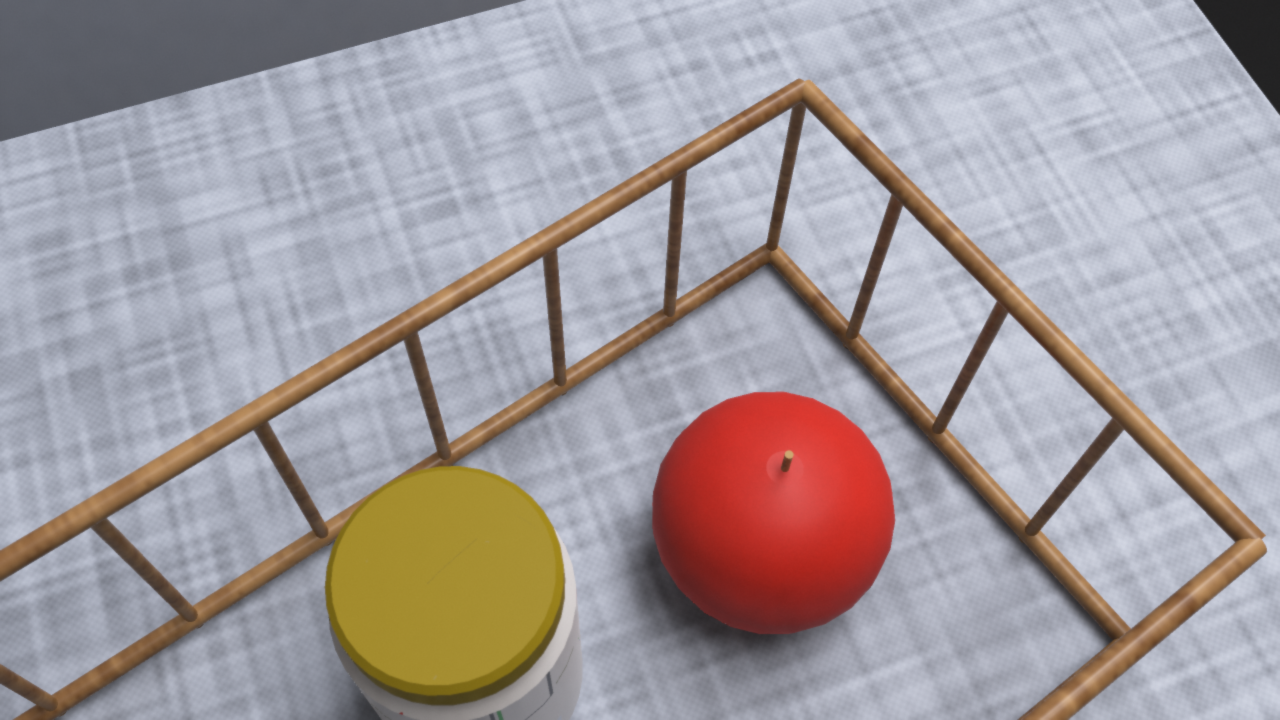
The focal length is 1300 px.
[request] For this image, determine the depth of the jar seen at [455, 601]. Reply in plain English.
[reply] The jar seen at [455, 601] lies at roughly 0.327 meters from the camera.
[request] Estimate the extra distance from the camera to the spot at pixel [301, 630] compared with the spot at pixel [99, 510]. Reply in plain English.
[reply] The distance from the camera to the spot at pixel [301, 630] exceeds that to the spot at pixel [99, 510] by 0.090 meters.
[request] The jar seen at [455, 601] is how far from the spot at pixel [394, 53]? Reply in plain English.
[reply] The spot at pixel [394, 53] and the jar seen at [455, 601] sit about 0.293 meters from each other.
